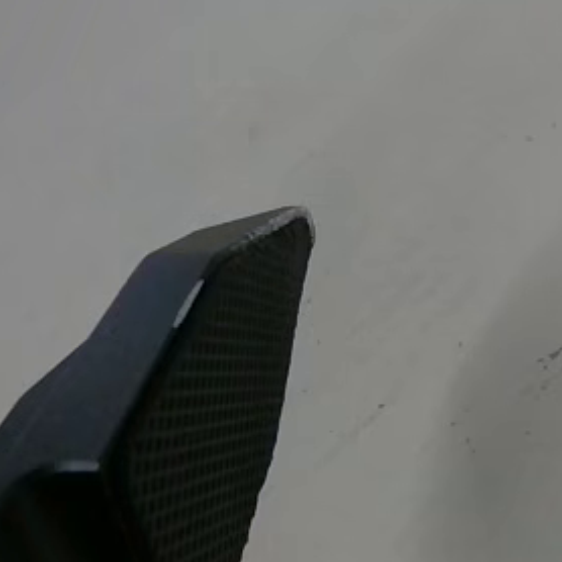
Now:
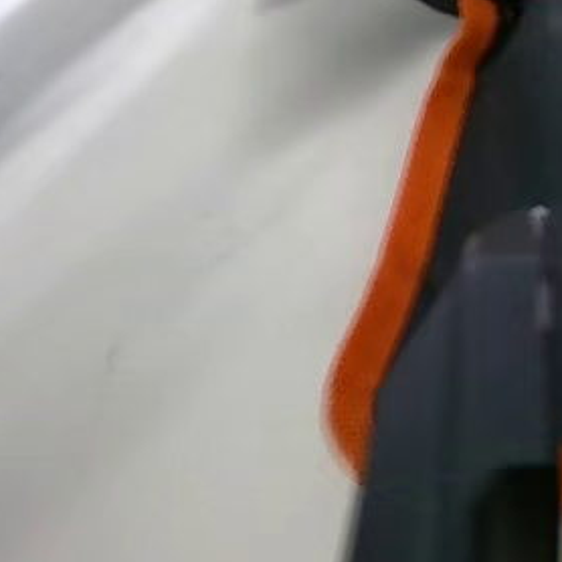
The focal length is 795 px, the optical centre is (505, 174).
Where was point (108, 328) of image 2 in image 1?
out of view
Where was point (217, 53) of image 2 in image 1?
out of view
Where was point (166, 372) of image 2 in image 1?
out of view
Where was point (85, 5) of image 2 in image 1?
out of view
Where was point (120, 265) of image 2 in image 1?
out of view
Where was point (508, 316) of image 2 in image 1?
on the gripper
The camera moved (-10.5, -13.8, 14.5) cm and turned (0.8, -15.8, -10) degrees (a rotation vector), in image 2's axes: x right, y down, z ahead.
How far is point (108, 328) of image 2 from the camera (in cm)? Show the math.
Same point in image 1: out of view, so can't triangulate
Estimated depth ≈ 20.6 cm
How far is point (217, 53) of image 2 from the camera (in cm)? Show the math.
Same point in image 1: out of view, so can't triangulate
Estimated depth ≈ 26.3 cm
